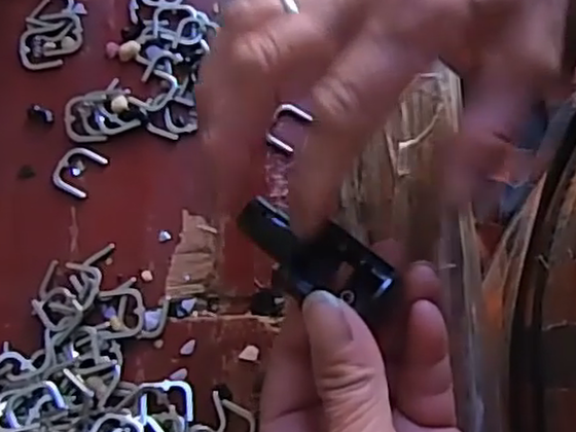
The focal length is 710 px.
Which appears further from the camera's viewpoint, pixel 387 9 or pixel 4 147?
pixel 4 147

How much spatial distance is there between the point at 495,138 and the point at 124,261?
149 millimetres

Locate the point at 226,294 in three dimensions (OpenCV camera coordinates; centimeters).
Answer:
(-2.4, 3.0, 27.5)

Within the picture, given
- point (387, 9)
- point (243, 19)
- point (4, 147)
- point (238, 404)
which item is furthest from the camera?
point (4, 147)

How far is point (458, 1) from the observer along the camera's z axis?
191mm

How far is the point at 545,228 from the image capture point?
31.5 centimetres

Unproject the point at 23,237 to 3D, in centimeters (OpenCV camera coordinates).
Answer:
(-10.3, 0.8, 28.1)

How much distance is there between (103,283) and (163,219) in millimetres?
33

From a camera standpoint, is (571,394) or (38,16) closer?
(571,394)

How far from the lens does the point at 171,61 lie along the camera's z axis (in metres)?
0.301

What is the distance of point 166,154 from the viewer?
11.43 inches

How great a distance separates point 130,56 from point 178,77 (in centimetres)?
2.3

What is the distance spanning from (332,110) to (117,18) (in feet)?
0.518

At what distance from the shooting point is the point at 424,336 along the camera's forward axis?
0.211 meters

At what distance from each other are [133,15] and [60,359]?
0.147 metres

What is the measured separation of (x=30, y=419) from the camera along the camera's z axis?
0.251 metres

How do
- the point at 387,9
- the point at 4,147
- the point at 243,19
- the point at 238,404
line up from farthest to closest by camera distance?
the point at 4,147, the point at 238,404, the point at 243,19, the point at 387,9

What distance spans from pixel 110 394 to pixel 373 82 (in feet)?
0.493

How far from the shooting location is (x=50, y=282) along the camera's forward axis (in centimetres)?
27.3

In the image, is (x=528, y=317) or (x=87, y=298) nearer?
(x=87, y=298)

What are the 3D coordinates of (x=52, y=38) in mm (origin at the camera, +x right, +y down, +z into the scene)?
(-99, -75, 304)

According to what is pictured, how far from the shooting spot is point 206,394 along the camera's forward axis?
0.263m

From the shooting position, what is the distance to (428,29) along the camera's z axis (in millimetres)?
188
